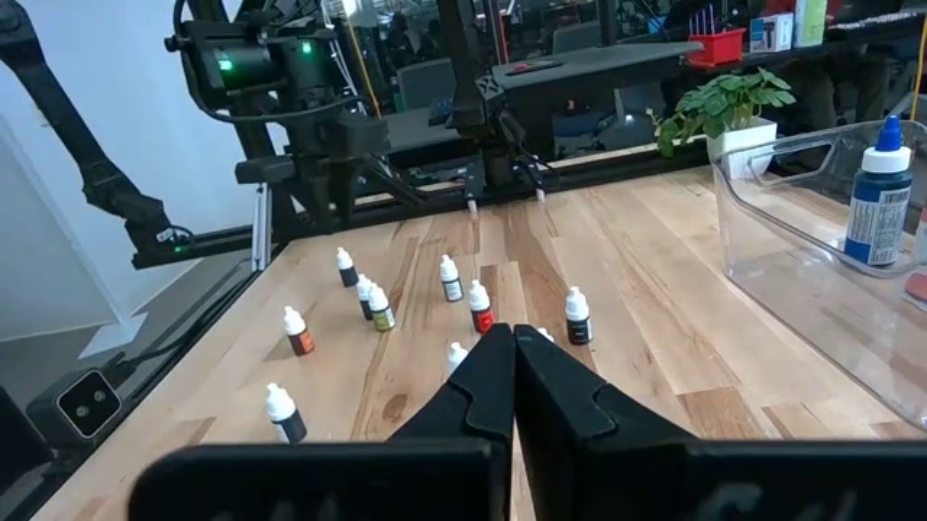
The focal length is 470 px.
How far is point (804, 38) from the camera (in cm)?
198.9
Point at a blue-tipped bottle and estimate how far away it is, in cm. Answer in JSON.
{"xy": [884, 178], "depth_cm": 36.2}
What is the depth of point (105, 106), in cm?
236.3
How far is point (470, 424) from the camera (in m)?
0.062
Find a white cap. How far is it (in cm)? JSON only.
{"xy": [294, 324], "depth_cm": 43.8}
